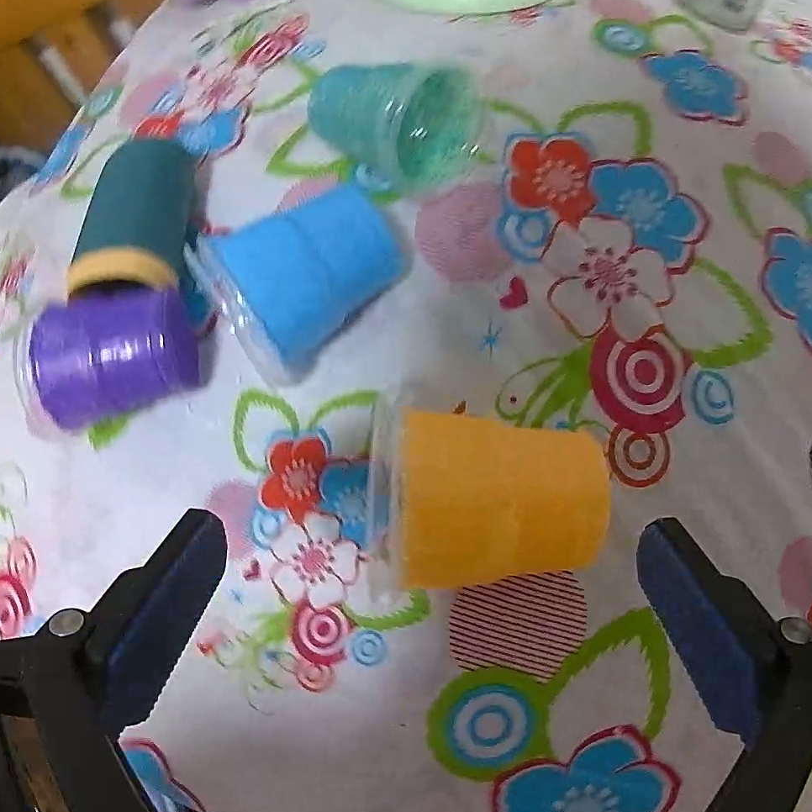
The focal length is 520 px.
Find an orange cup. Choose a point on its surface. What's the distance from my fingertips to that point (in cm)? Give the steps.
Where the fingertips would meet: at (426, 502), depth ~ 13.1 cm
Orange cup: at (495, 502), depth ~ 15.6 cm
Ahead = object depth - fingertip depth = 15.6 - 13.1 = 2.5 cm
Right of the fingertips ~ 2.2 cm
Down from the fingertips ~ 0.7 cm
Straight-line distance = sqrt(ahead**2 + right**2 + down**2) = sqrt(2.5**2 + 2.2**2 + 0.7**2) = 3.4 cm
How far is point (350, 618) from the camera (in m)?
0.205
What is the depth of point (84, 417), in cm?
20.9
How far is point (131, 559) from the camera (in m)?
0.222
